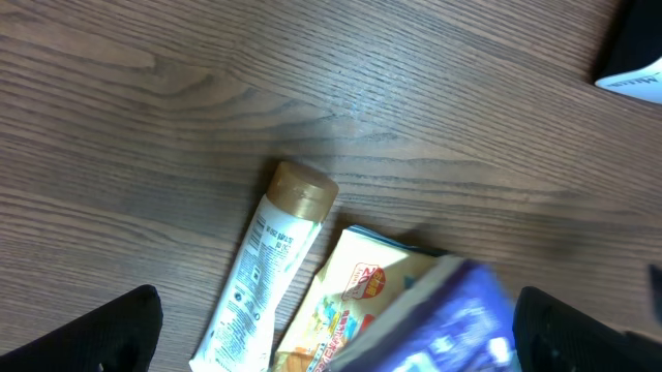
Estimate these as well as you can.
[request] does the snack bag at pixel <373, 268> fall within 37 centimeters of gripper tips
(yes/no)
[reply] Yes.
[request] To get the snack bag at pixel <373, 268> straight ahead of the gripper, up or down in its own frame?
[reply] Down.
